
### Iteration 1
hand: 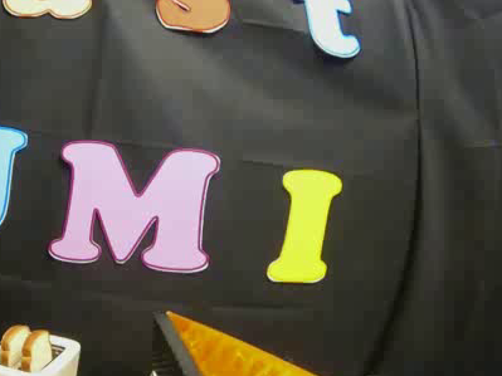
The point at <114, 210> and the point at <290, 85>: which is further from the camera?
the point at <290, 85>

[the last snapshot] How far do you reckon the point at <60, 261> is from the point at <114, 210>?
18.3 centimetres


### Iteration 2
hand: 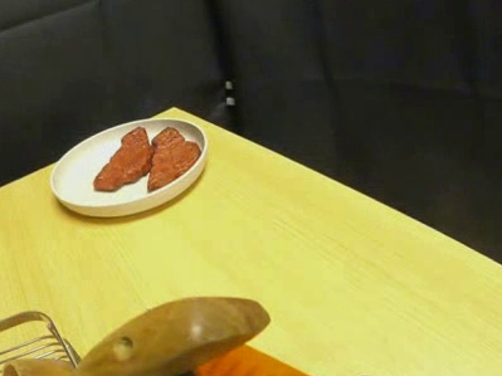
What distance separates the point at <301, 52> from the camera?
76.1 centimetres

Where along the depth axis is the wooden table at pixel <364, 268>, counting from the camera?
32.6 centimetres

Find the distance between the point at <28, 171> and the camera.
64.4 centimetres

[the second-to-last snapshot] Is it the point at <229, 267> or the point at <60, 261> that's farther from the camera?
the point at <229, 267>

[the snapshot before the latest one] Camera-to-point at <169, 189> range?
92.1 centimetres

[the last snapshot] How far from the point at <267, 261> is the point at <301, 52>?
55.6 centimetres

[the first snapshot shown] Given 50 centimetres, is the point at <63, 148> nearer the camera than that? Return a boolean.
false

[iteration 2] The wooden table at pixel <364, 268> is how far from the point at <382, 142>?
52.2 centimetres

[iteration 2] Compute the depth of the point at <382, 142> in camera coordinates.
79.1 centimetres

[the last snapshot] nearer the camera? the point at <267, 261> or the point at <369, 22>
the point at <267, 261>

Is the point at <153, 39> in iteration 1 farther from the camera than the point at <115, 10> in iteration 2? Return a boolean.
true

